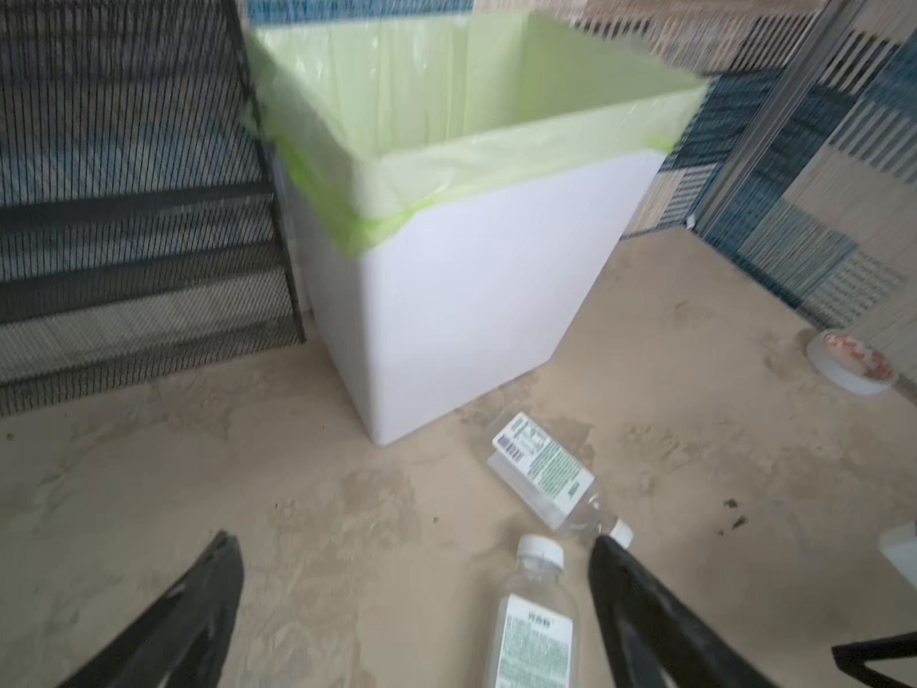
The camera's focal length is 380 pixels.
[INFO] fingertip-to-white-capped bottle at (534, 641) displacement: Right: 9.5cm / down: 24.5cm / forward: 10.3cm.
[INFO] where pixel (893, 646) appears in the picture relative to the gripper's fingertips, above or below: Below.
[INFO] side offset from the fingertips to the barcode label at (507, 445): Right: 9.9cm.
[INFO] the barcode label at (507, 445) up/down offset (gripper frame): Down: 18.6cm.
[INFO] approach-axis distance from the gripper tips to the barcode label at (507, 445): 24.2cm.
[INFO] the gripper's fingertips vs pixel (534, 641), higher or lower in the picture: Higher.
